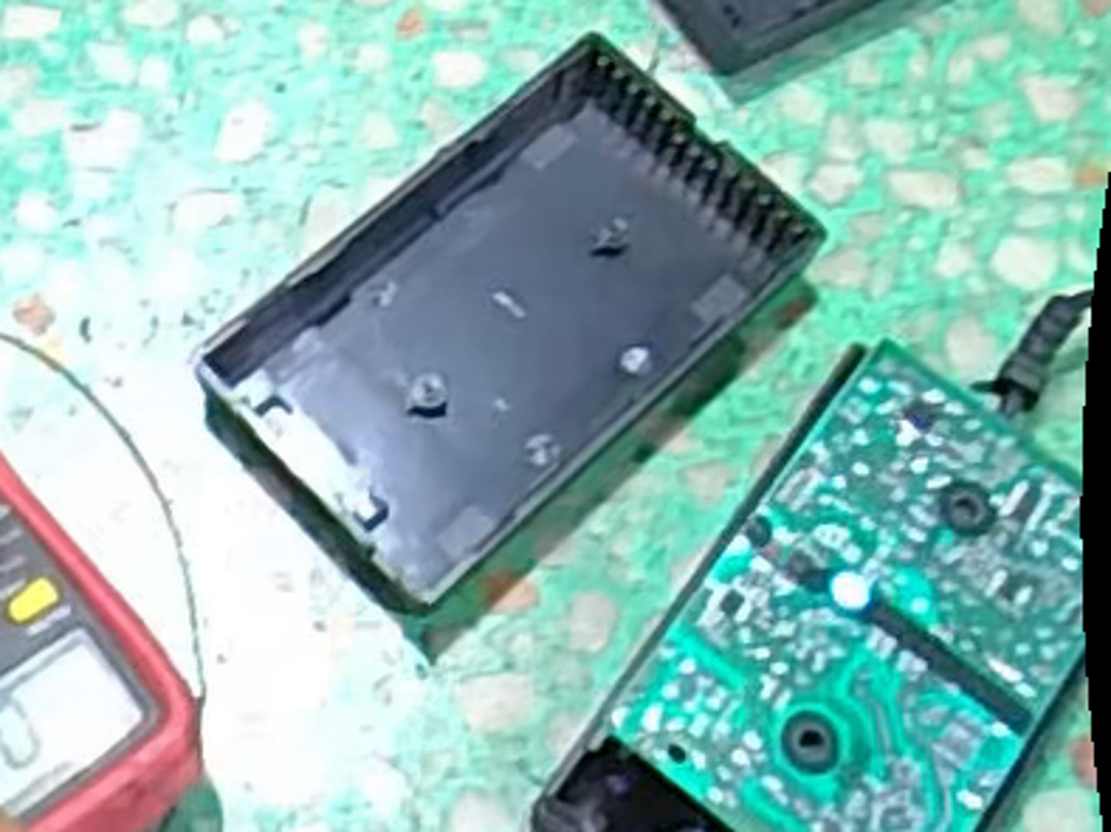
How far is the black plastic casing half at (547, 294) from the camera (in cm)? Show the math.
Opposite edges: (289, 509), (714, 139)
Physical size ≈ 15.0 cm
Apparent size = √((714 - 289)² + (509 - 139)²) = 563 px
Focal length ≈ 1800 px
Depth = focal length × physical size / apparent size = 1800 × 15.0 / 563 = 48.0 cm
